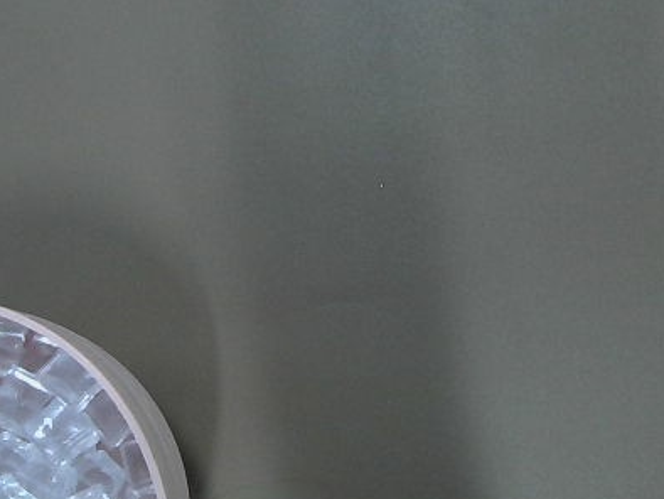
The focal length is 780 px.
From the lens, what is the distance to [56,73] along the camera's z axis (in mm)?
407

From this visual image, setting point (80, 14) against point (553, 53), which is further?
point (80, 14)

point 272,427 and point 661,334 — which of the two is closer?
point 661,334

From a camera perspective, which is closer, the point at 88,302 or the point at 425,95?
the point at 425,95

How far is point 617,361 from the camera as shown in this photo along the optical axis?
35.0cm

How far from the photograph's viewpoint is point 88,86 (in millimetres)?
403

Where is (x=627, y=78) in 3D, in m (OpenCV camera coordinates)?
(0.130, -0.075, 0.353)

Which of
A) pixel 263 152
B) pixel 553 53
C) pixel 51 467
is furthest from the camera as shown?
pixel 263 152

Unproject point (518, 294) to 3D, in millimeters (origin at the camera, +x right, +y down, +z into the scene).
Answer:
(85, 21, 359)

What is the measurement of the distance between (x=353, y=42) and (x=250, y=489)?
0.733 ft

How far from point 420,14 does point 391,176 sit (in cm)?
7.6

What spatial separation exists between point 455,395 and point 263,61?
0.186 m

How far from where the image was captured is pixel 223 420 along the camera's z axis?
0.384 metres

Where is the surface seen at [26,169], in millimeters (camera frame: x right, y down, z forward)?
(-162, -43, 409)

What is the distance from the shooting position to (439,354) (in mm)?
365

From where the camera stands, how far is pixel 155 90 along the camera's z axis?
1.298 ft

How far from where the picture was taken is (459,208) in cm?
36.5

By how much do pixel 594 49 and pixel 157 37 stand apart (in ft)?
0.688

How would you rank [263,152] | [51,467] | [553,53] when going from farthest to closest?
[263,152]
[553,53]
[51,467]

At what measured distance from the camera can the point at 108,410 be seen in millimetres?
327

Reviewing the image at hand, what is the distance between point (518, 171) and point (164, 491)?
0.208 m

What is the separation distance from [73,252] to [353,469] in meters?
0.182

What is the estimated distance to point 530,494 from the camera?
1.166 ft
